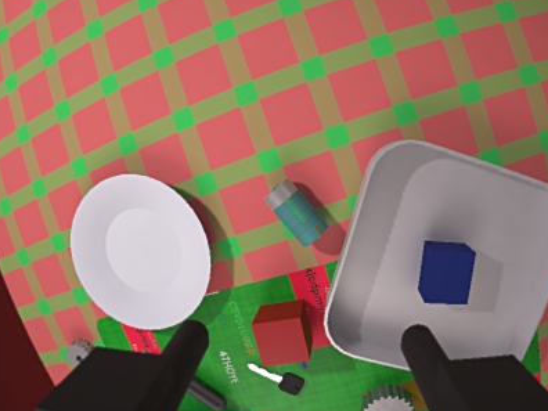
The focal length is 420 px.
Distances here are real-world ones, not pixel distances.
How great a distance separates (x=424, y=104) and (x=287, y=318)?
7.94 inches

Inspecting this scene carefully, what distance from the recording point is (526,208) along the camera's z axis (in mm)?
307

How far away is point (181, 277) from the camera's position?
0.360 m

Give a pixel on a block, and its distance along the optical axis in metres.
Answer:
[282, 332], 0.318 metres

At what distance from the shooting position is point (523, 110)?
29.7 cm

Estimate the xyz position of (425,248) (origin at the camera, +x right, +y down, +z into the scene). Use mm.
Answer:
(121, 35, 318)

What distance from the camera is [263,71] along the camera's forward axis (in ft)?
1.074

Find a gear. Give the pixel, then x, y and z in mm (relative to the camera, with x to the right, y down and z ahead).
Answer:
(386,410), at (99, 186, 337)

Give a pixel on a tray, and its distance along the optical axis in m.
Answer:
(446, 211), 0.319 m

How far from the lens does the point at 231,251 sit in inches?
14.02

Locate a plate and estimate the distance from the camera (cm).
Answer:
[140,252], 36.6 cm

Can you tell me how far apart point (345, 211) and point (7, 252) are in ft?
1.196

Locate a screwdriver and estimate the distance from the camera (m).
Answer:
[205,393], 0.369 m

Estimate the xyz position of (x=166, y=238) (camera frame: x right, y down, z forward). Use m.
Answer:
(-0.095, 0.029, 0.359)

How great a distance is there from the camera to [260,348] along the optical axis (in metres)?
0.324

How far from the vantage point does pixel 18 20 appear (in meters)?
0.356

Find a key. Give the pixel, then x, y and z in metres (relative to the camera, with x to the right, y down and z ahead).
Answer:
(284, 381), at (0.007, 0.163, 0.366)

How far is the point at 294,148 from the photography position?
0.334m
